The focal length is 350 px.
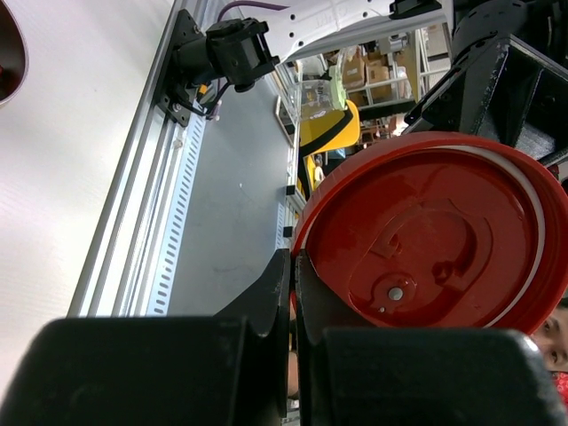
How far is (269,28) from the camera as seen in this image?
0.476 m

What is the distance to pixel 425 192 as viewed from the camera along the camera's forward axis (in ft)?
0.466

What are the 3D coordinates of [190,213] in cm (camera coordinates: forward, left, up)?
(53.1, 15.0, 0.0)

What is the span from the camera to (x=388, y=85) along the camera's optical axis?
433.1 centimetres

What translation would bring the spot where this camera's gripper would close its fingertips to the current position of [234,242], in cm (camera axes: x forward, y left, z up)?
(50.6, 10.2, -3.6)

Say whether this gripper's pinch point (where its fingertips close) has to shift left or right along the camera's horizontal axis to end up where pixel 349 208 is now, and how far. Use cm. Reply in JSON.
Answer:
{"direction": "right", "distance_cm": 2.4}

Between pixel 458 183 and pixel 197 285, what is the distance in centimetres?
45.7

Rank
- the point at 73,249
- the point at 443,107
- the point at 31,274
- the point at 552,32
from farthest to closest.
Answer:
the point at 73,249
the point at 31,274
the point at 552,32
the point at 443,107

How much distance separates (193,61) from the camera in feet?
1.673

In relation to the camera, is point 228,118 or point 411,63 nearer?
point 228,118

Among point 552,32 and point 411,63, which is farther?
point 411,63

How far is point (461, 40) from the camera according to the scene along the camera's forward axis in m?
0.250

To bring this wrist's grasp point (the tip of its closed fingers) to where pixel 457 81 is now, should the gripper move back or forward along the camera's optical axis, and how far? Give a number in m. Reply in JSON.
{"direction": "forward", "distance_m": 0.036}

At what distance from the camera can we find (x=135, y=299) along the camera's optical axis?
1.349 feet

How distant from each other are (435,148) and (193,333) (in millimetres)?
125

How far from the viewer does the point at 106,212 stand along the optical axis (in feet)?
1.262

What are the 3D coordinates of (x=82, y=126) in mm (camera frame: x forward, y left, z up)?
(366, 220, 93)

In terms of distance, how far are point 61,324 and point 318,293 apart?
0.069 metres

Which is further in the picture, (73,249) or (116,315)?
(116,315)

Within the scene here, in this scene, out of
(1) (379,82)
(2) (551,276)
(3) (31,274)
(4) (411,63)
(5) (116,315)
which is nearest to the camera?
(2) (551,276)

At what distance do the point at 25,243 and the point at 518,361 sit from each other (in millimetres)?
368

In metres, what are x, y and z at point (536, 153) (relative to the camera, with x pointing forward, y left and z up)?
(0.166, -0.120, 0.029)

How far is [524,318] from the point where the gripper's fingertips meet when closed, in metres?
0.108

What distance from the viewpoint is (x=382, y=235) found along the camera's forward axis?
0.492 feet

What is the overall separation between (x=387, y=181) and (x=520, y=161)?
4.9cm

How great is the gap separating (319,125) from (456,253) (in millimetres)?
1637

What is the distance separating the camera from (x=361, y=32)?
2.287 feet
